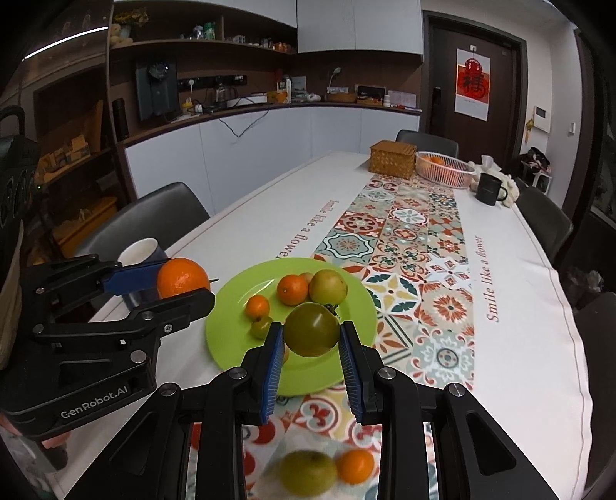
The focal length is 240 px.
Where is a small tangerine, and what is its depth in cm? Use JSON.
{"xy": [292, 290], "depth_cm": 29.9}
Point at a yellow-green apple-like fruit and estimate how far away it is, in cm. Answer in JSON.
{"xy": [328, 286], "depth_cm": 29.2}
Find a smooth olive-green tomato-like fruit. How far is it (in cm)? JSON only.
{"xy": [312, 329], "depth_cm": 10.4}
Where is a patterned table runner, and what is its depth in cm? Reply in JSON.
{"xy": [408, 246], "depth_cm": 43.2}
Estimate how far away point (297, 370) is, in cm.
23.9
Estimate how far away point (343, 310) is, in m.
0.306
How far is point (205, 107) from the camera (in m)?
1.106
